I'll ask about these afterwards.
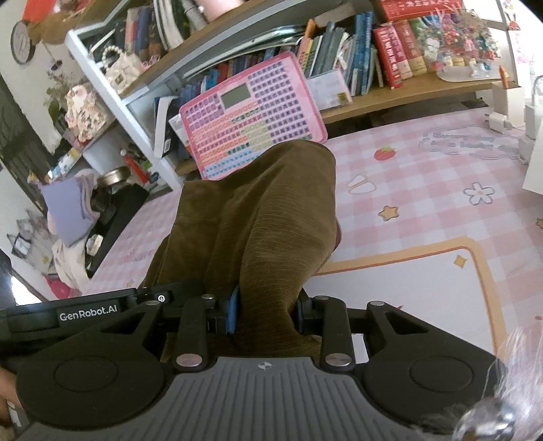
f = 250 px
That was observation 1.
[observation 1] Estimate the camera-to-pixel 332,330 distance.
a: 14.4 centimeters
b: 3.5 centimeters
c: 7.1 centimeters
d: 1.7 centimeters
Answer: c: 7.1 centimeters
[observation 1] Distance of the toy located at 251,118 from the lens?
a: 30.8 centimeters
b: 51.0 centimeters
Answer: b: 51.0 centimeters
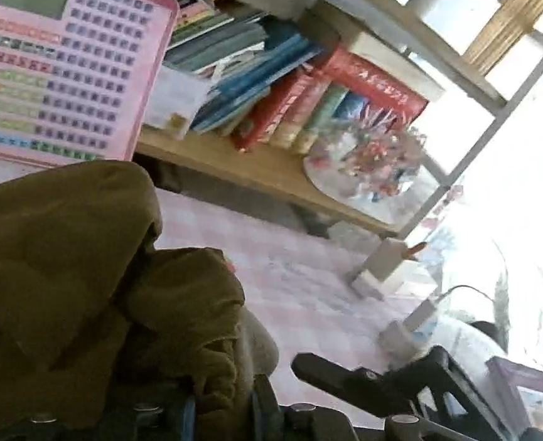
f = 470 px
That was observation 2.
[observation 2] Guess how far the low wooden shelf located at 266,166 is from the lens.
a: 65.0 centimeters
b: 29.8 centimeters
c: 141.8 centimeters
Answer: a: 65.0 centimeters
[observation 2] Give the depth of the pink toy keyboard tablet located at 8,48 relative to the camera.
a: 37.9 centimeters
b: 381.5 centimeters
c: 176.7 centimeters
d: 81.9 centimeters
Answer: a: 37.9 centimeters
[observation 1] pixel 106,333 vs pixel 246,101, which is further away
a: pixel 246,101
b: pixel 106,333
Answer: a: pixel 246,101
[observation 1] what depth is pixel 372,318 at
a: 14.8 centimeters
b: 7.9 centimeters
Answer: b: 7.9 centimeters
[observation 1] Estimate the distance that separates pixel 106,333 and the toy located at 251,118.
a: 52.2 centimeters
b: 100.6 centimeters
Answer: a: 52.2 centimeters
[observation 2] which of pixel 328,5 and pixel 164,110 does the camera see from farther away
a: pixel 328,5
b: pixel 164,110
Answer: a: pixel 328,5
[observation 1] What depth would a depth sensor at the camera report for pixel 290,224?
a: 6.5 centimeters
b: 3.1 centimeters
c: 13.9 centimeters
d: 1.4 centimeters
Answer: c: 13.9 centimeters
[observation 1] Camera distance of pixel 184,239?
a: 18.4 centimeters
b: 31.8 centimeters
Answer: a: 18.4 centimeters
